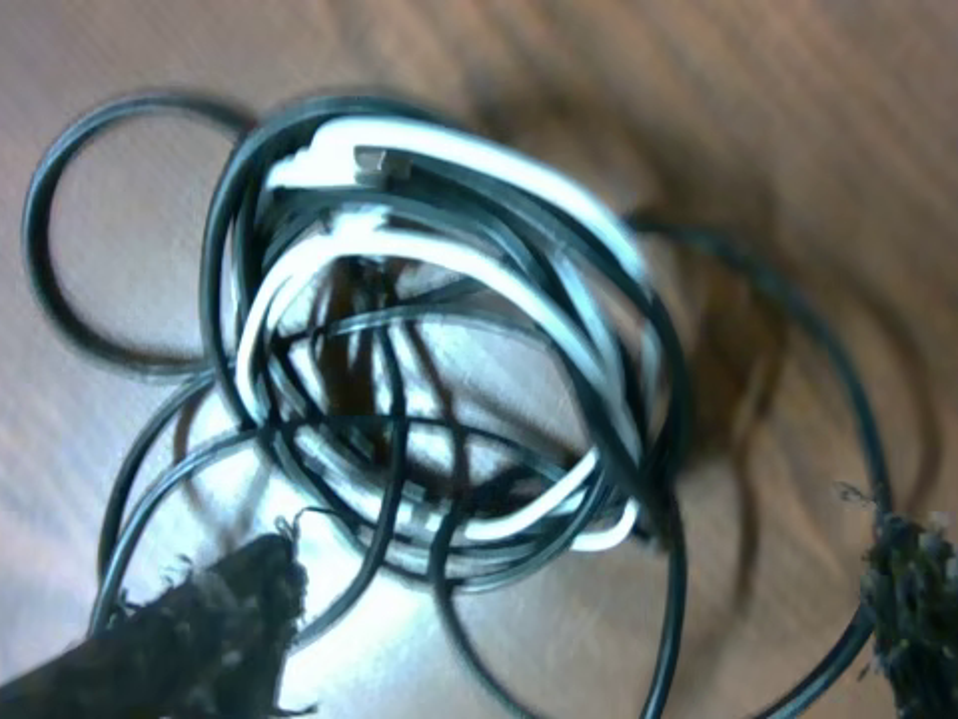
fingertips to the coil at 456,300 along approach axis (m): 0.09
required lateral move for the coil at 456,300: left
